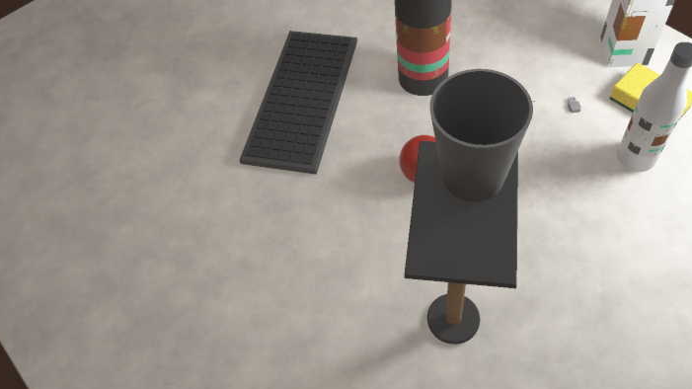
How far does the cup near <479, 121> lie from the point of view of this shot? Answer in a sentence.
The cup near <479, 121> has a depth from the camera of 24.5 inches.
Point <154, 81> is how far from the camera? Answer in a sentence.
From where the picture was taken, point <154, 81> is about 46.4 inches away.
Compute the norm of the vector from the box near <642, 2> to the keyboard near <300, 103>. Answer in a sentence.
The distance separating the box near <642, 2> and the keyboard near <300, 103> is roughly 22.3 inches.
